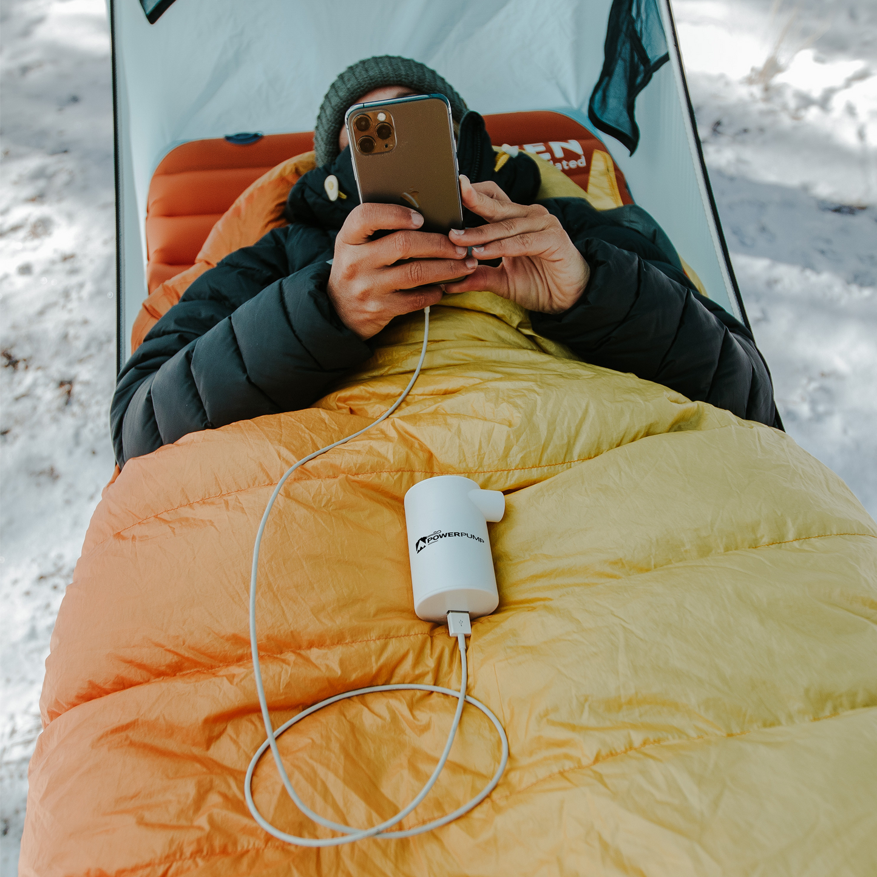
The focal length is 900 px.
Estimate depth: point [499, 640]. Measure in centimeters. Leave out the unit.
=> 58.8
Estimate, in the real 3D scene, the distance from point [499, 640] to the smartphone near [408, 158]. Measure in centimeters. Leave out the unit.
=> 34.4
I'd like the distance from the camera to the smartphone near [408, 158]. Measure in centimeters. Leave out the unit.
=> 65.0
